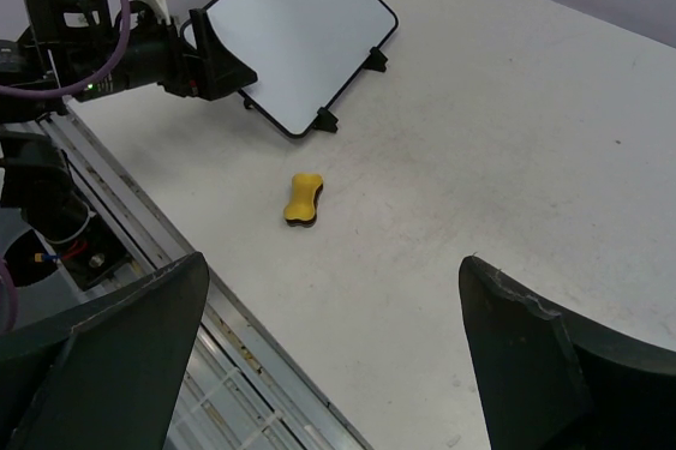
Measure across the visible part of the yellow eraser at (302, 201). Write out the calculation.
True span ≈ 7.0 cm
Edges: (298, 225), (308, 173)
Span in the image = √((308 − 298)² + (225 − 173)²) = 53 px
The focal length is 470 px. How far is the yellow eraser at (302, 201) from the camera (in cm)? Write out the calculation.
Distance = focal length × true span ÷ span in the image = 470 × 7.0 ÷ 53 = 62.1 cm
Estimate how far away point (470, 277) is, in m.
0.139
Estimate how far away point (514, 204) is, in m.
0.570
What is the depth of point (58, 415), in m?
0.074
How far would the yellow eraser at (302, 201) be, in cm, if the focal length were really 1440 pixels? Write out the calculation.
Distance = focal length × true span ÷ span in the image = 1440 × 7.0 ÷ 53 = 190.2 cm
